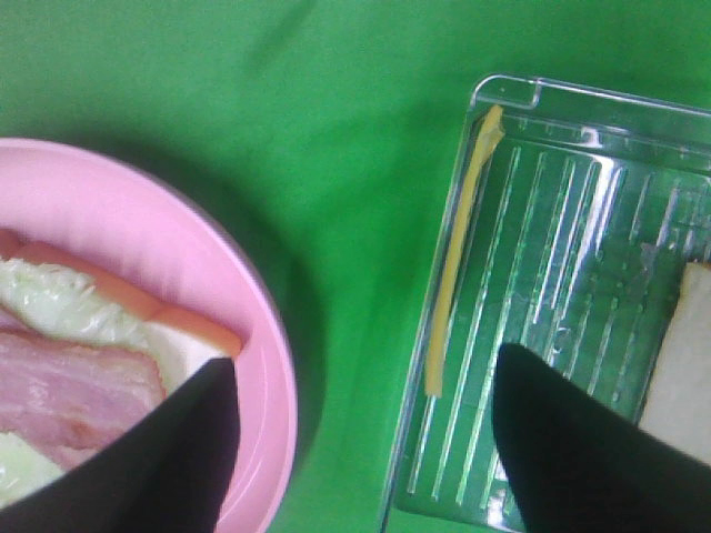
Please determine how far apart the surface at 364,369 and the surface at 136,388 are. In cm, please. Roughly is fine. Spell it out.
ten centimetres

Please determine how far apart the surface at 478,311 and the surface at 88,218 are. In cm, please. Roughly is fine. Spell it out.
seventeen centimetres

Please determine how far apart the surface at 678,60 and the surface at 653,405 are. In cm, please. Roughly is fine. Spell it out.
fourteen centimetres

